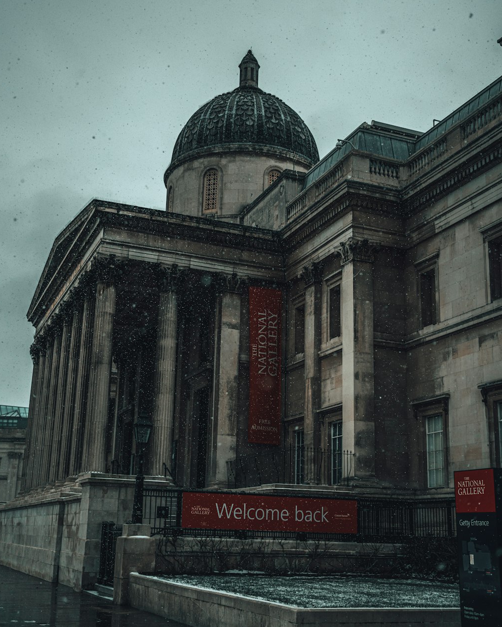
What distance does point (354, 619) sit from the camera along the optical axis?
9.85 meters

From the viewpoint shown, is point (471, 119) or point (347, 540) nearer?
point (347, 540)

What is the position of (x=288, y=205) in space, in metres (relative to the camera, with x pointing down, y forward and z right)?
(-4.58, 32.70, 1.59)

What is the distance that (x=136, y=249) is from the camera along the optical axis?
30.0m

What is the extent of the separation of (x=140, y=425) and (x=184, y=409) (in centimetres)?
1696

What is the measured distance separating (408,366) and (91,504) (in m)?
12.1

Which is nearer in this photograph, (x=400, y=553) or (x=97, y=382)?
(x=400, y=553)

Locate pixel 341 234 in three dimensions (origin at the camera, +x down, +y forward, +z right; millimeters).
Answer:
(-2869, 27962, 3291)

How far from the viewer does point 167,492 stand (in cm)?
2126

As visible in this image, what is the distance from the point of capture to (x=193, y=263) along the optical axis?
31019mm

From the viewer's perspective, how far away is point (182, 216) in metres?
30.8

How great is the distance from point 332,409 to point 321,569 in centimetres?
892

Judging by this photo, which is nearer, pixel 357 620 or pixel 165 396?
pixel 357 620

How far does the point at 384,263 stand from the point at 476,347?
559cm

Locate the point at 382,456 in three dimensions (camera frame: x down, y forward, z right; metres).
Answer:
(4.74, 25.54, 4.37)

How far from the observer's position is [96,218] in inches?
1178

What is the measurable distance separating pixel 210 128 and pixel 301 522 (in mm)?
25787

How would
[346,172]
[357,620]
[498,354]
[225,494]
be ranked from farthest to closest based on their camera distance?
[346,172]
[498,354]
[225,494]
[357,620]

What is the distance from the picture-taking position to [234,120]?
40.3m

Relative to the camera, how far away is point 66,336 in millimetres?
36599

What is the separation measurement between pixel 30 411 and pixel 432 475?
28782 mm

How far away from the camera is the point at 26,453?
146ft

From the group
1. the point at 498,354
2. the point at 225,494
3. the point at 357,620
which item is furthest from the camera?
the point at 498,354
